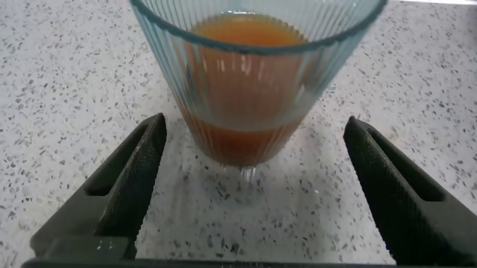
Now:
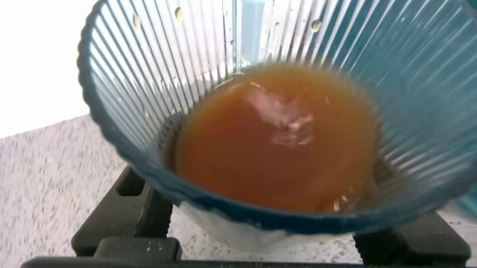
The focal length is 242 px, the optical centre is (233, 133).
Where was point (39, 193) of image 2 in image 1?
[124, 51]
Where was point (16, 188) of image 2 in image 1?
[90, 37]
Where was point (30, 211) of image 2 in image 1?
[110, 68]
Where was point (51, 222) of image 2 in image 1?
[140, 88]
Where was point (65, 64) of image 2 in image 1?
out of view
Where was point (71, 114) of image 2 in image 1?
out of view
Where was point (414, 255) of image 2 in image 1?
on the gripper
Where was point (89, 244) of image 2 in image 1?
on the gripper
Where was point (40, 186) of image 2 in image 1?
[126, 44]
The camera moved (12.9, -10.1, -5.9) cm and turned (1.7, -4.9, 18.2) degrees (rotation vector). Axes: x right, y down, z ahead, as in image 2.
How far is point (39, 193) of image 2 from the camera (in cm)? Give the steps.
Same point in image 1: (124, 51)
Lens distortion: small
Corrected for the turn = (124, 51) rotated by (-1.7, 4.9, -18.2) degrees = (131, 95)
Parallax in y = 95 - 193 = -98 px
Pixels from centre = 95 - 133 = -38 px
Depth = (focal length · move down - pixels from centre · move ahead) / parallax = (242 · (-10.1) - (-38) · (-5.9)) / (-98) = (-2444.2 - 224.2) / (-98) = -2668.4 / (-98) = 27.2 cm
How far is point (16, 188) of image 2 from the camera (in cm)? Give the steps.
Same point in image 1: (90, 37)
Lens distortion: small
Corrected for the turn = (90, 37) rotated by (-1.7, 4.9, -18.2) degrees = (97, 93)
Parallax in y = 93 - 188 = -95 px
Pixels from centre = 93 - 133 = -40 px
Depth = (focal length · move down - pixels from centre · move ahead) / parallax = (242 · (-10.1) - (-40) · (-5.9)) / (-95) = (-2444.2 - 236) / (-95) = -2680.2 / (-95) = 28.2 cm
